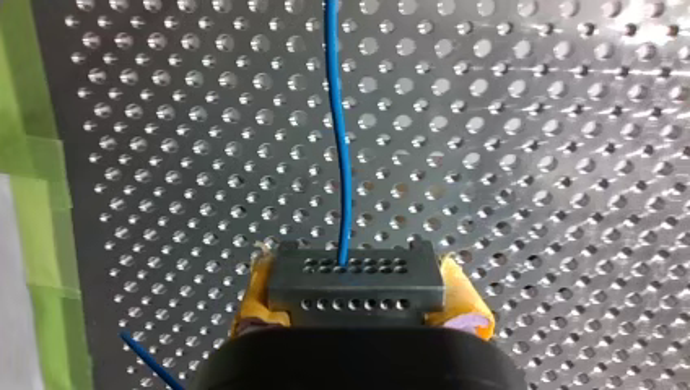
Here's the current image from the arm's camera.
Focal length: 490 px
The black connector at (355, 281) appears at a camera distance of 0.117 meters.
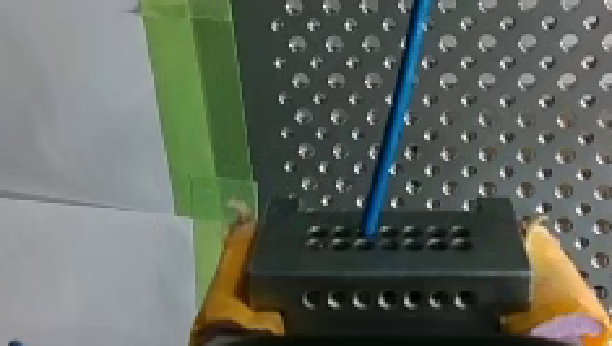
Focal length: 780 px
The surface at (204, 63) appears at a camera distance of 0.431 meters.
